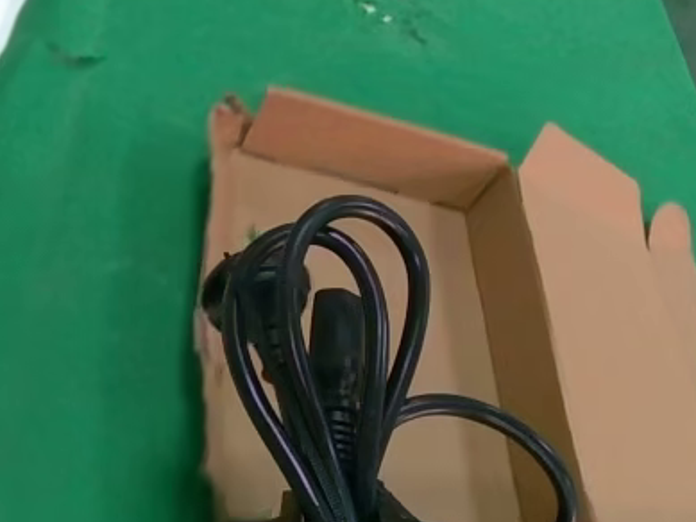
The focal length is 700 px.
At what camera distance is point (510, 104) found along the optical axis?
60.8 cm

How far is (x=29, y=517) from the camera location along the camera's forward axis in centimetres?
29.6

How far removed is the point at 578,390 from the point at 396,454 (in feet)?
0.37

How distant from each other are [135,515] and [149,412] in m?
0.05

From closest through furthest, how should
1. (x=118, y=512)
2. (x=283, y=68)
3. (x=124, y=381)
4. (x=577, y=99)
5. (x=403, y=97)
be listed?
(x=118, y=512)
(x=124, y=381)
(x=283, y=68)
(x=403, y=97)
(x=577, y=99)

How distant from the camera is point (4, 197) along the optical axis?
1.187 feet

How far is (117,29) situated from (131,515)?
31.0cm

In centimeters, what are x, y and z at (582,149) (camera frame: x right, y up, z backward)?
(17.2, 8.3, -53.4)

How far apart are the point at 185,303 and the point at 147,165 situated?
9.2 centimetres

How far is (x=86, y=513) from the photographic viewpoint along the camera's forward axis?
0.31m

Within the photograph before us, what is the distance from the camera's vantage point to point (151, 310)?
37.0 cm

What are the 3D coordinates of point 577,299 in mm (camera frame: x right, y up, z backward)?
(146, -25, -464)

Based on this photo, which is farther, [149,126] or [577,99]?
[577,99]

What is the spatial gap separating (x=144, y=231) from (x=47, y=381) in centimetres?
10.3

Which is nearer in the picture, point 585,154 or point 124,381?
point 124,381

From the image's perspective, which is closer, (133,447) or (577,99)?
(133,447)

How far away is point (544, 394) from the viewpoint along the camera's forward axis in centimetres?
41.4

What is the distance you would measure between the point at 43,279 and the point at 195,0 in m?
0.25

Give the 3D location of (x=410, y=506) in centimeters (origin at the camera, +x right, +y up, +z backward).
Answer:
(3.3, -13.3, -38.1)

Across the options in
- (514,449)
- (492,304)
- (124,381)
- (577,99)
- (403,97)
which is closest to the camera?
(124,381)

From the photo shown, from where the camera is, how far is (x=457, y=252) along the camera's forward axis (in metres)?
0.49

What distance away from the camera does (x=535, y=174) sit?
1.616ft

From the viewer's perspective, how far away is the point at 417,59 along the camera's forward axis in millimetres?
583
